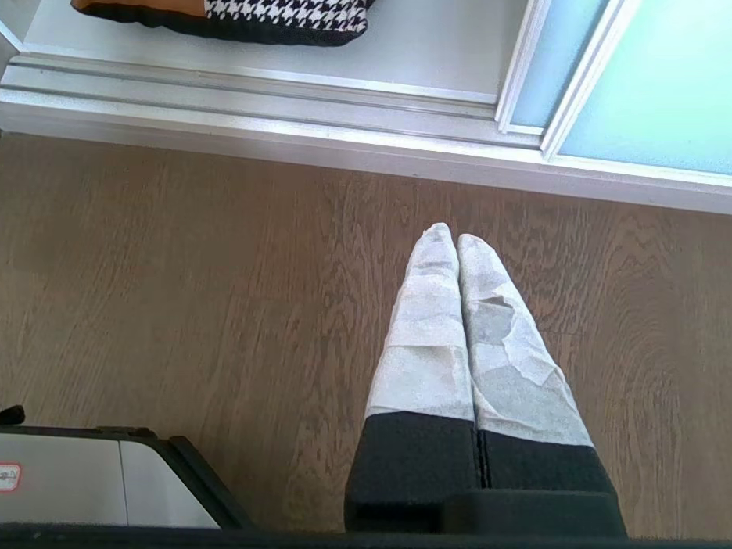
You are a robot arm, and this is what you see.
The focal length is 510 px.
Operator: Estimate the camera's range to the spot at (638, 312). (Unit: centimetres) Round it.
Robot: 70cm.
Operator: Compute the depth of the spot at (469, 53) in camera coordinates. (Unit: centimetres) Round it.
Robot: 74cm.
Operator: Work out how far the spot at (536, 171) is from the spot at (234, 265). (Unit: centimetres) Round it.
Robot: 46cm.
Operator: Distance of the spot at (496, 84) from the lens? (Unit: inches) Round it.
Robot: 29in.
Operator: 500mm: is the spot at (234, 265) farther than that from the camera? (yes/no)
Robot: Yes.
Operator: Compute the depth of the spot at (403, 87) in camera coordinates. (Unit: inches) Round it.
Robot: 29in.
